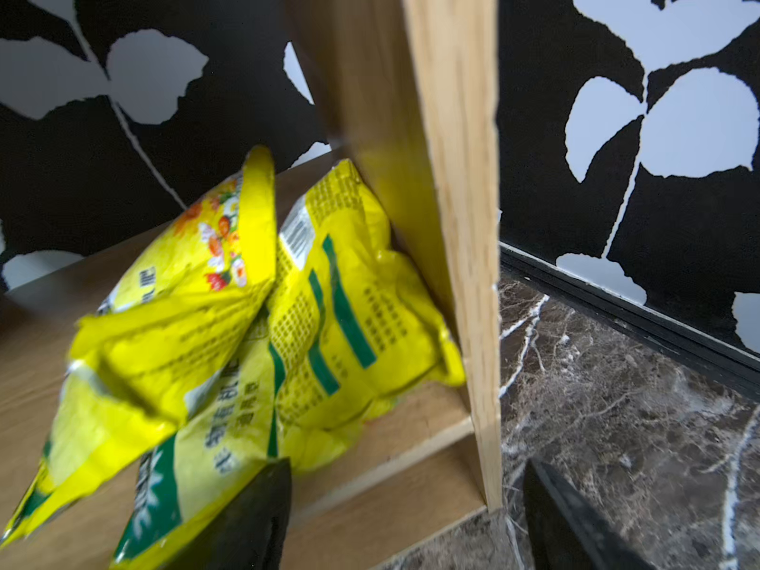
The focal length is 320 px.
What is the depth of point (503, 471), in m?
0.256
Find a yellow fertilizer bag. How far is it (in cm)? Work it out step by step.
Location: (152, 351)
Edges: (97, 313), (198, 406)
Span in pixels = √((198 − 97)² + (406 − 313)²) = 137 px
Actual span ≈ 4.6 cm
Depth = focal length × actual span / span in pixels = 320 × 4.6 / 137 = 10.7 cm
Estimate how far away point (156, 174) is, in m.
0.342
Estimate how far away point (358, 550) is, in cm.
23.0
